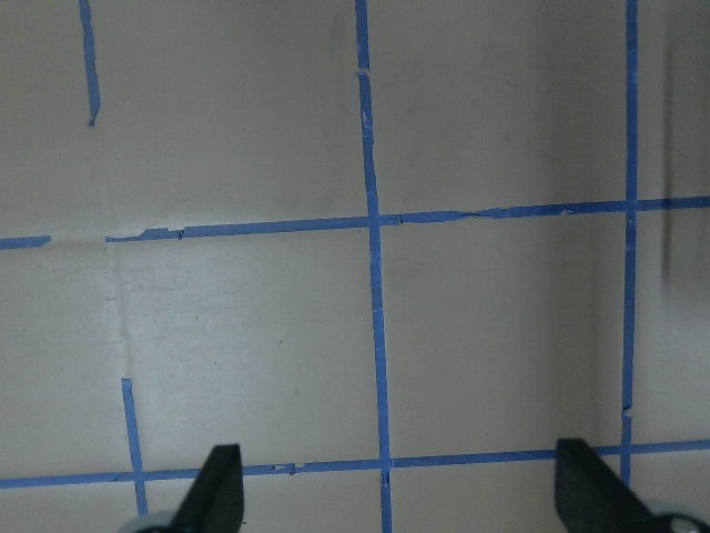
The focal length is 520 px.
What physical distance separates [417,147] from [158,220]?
0.248m

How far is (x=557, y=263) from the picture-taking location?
48.1cm

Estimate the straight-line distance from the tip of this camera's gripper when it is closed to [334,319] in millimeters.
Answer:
331

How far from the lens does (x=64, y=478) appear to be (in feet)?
1.684

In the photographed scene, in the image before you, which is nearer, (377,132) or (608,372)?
(377,132)

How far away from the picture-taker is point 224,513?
12.7cm

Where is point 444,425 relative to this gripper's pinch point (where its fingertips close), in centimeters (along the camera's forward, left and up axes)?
(34.4, -7.3, -9.8)

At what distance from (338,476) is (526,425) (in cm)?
19.1

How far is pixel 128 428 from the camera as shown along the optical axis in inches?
19.91

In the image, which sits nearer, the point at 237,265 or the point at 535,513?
the point at 237,265

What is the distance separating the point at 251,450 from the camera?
0.508m

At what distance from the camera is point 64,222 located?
478 mm

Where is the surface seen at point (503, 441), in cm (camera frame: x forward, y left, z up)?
(50.6, -14.3, -17.1)

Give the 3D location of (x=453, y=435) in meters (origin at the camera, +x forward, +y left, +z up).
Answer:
(0.505, -0.094, -0.166)

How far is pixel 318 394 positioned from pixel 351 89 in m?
0.287

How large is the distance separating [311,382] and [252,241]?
0.480ft

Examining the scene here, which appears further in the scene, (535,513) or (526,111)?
(535,513)

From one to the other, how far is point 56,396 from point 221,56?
361 mm

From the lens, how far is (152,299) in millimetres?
488

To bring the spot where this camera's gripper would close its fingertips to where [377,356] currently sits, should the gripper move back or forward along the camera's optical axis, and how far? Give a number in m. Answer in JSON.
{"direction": "forward", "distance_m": 0.335}

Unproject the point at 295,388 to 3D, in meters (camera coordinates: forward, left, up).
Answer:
(0.499, 0.060, -0.117)

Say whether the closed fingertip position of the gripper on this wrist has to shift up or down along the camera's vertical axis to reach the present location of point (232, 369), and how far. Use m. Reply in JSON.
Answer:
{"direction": "down", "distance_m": 0.041}

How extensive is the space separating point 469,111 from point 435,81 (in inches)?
1.60

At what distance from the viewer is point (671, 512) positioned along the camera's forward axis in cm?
51.5

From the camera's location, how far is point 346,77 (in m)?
0.459
